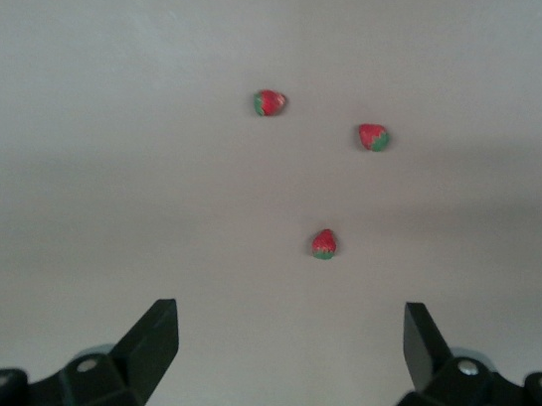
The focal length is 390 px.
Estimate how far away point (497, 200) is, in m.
0.49
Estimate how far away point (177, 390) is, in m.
0.58
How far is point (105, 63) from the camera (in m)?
0.47
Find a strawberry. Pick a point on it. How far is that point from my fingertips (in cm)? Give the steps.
Where the fingertips would meet: at (294, 309), depth ~ 16.4 cm
Strawberry: at (373, 135), depth ~ 45.4 cm
Ahead = object depth - fingertip depth = 45.4 - 16.4 = 29.0 cm
Right of the fingertips ~ 7.4 cm
Down from the fingertips ~ -10.0 cm
Straight-line distance = sqrt(ahead**2 + right**2 + down**2) = sqrt(29.0**2 + 7.4**2 + (-10.0)**2) = 31.6 cm
